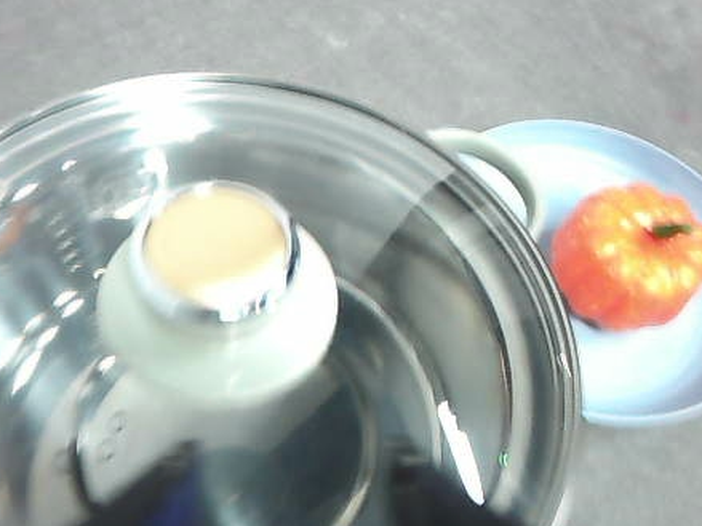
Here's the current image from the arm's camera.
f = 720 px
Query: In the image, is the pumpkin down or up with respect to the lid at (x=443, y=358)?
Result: up
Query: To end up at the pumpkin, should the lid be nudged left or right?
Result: right
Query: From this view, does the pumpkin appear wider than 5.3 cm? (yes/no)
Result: yes
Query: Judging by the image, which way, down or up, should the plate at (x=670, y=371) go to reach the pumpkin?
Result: up
